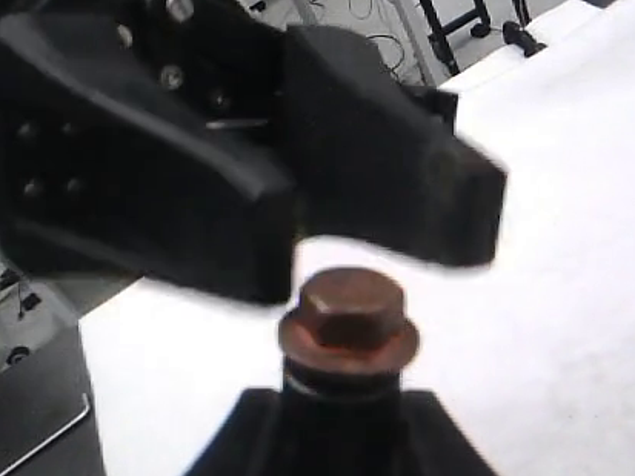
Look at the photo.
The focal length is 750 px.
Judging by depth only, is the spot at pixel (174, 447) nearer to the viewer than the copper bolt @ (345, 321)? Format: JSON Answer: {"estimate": false}
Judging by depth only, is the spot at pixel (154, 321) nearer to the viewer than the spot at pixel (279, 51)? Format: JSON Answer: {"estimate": false}
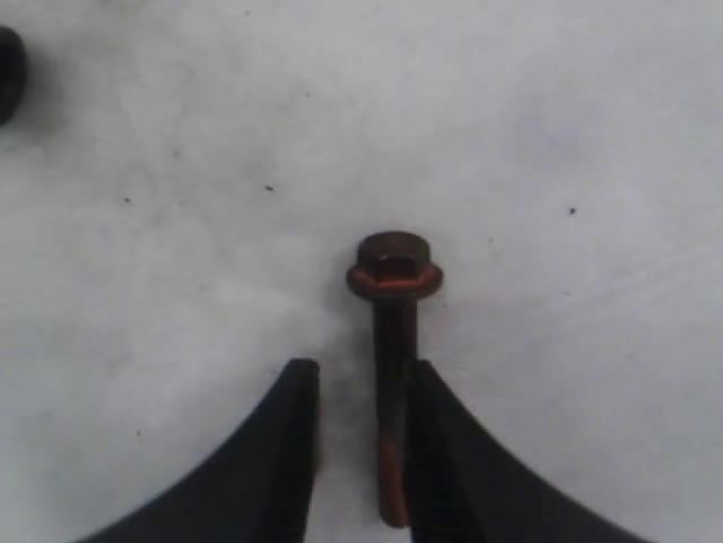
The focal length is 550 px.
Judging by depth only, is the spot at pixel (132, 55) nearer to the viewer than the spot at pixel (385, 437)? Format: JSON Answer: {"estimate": true}
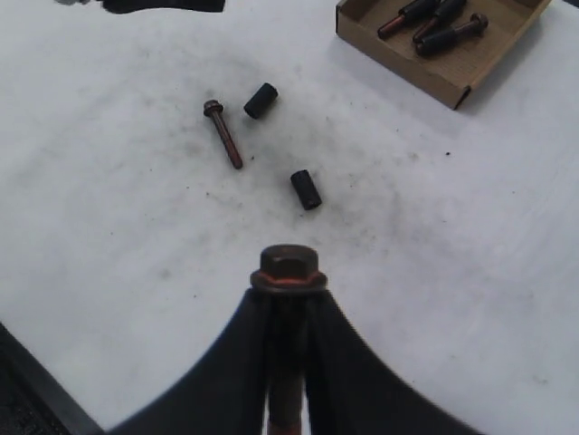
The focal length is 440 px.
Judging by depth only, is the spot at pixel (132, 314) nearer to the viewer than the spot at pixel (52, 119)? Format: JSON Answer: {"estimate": true}
